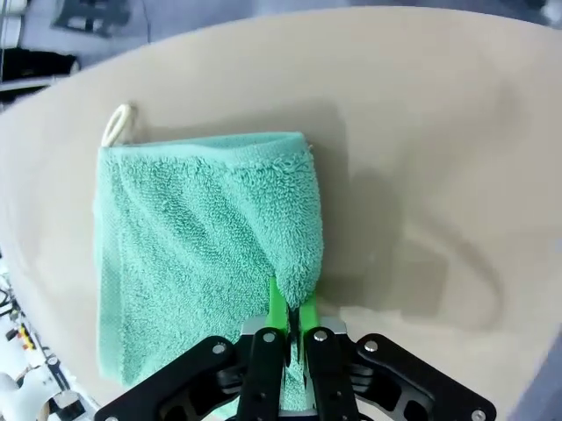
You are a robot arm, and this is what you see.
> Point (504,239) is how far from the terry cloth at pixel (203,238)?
My estimate is 0.140 metres.
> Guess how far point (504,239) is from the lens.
It's roughly 0.107 metres from the lens.
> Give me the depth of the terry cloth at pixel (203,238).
0.159 metres from the camera.
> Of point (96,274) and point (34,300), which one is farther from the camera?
Probably point (34,300).
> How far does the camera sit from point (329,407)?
Depth: 0.073 metres.
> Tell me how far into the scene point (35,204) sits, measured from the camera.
Looks like 0.369 metres.
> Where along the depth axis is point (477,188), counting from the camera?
About 0.109 metres from the camera.
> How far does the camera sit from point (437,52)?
Looks like 0.102 metres.
